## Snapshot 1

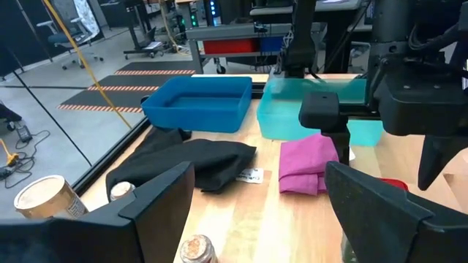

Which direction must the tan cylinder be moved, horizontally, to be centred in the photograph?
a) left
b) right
b)
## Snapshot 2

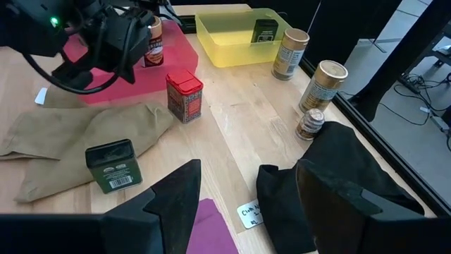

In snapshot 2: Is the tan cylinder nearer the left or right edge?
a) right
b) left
a)
